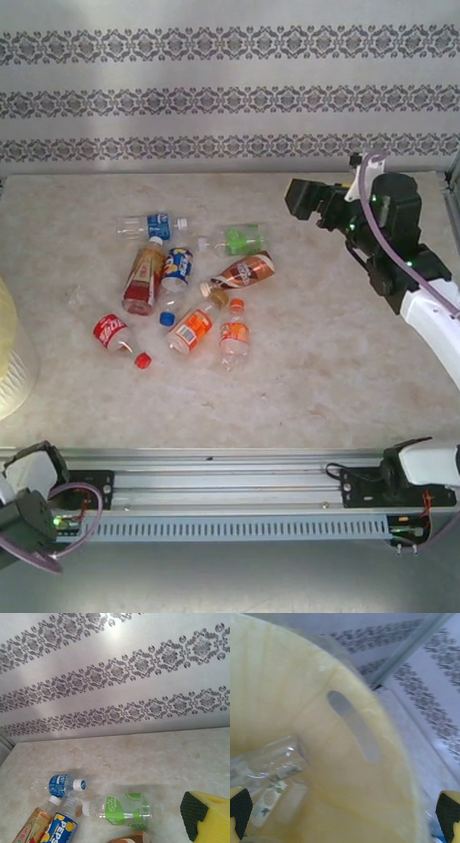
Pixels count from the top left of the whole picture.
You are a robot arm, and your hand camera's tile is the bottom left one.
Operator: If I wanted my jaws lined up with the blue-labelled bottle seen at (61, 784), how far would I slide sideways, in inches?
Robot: left by 2.8
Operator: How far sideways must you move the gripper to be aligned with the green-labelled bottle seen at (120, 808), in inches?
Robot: right by 2.4
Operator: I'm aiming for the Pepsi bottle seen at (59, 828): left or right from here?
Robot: left
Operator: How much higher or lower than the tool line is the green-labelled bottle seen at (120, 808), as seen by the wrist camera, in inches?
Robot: down by 8.9
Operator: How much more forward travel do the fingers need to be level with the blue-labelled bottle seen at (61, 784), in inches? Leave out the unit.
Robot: 12.1
